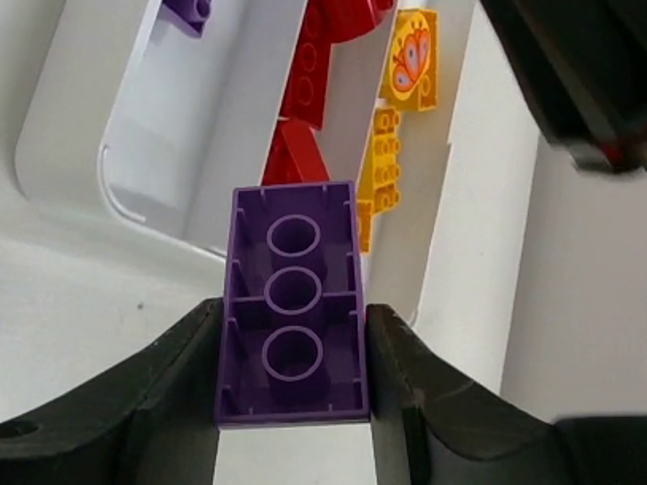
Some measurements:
Input: Is the point at (469, 113) in excess of 320 millimeters from the lens? Reply YES or NO.
Output: YES
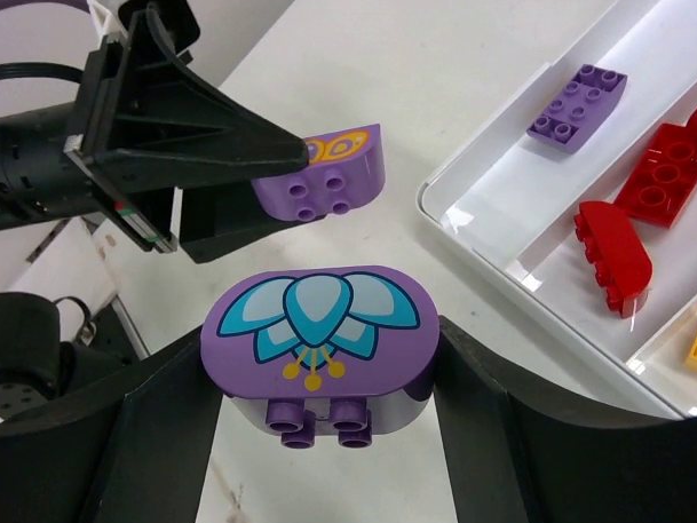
Input: Is the point at (573, 347) in excess of 100 millimeters from the lens? Reply YES or NO.
Output: YES
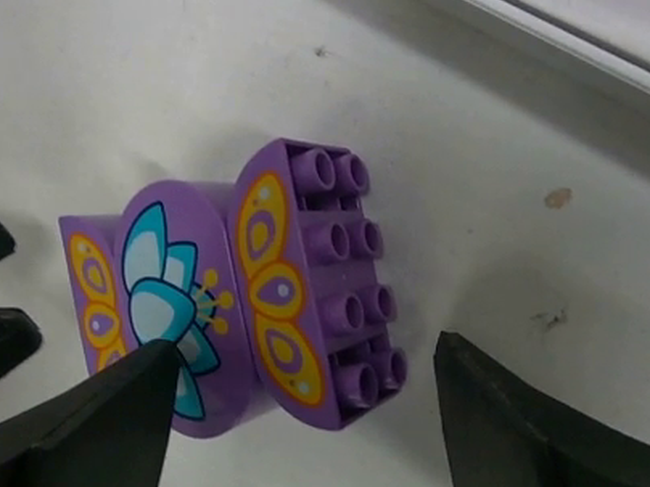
Input: Is the point at (50, 171) in excess of 300 millimeters from the lens? Reply YES or NO.
Output: NO
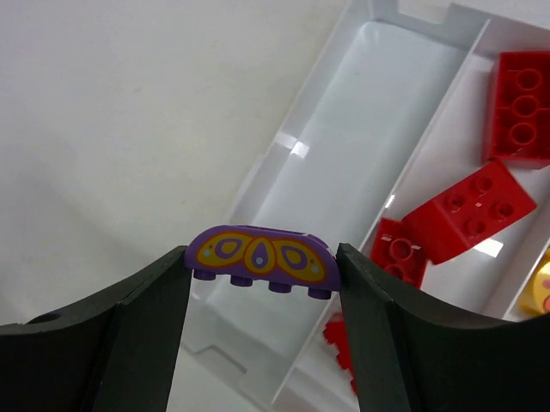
Input: Is the point at (340, 53) in excess of 570 millimeters from the lens? Reply YES or NO.
Output: NO
